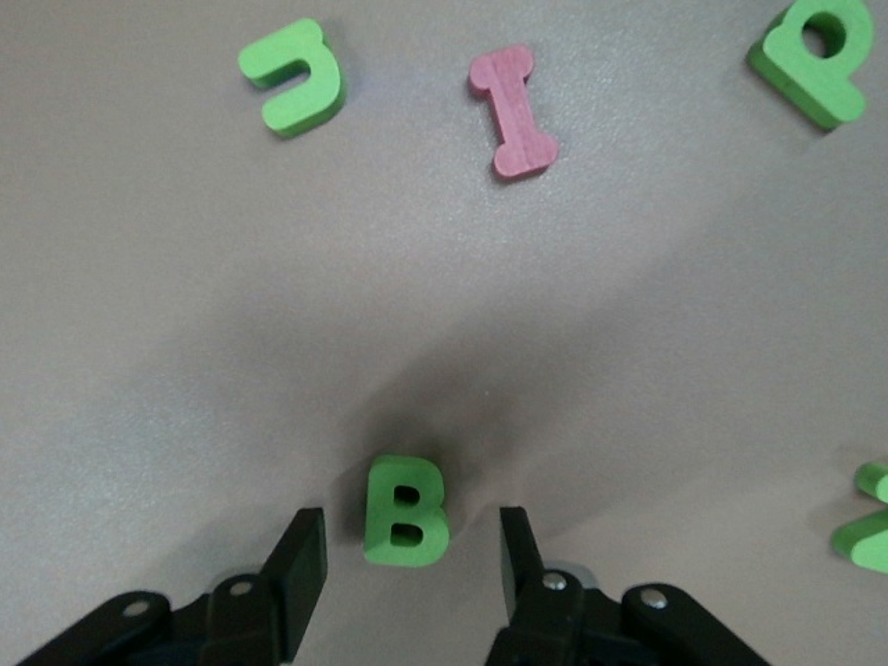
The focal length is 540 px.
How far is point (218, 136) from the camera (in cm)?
15.0
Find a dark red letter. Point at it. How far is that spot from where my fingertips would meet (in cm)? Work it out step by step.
Where the fingertips would meet: at (411, 530), depth ~ 16.4 cm
Dark red letter: at (512, 110), depth ~ 14.2 cm
Forward = object depth - fingertip depth = 14.2 - 16.4 = -2.2 cm
Right of the fingertips ~ 2.8 cm
Down from the fingertips ~ -11.9 cm
Distance = sqrt(forward**2 + right**2 + down**2) = sqrt((-2.2)**2 + 2.8**2 + (-11.9)**2) = 12.4 cm
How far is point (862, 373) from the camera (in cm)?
15.5
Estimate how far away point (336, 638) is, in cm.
16.8
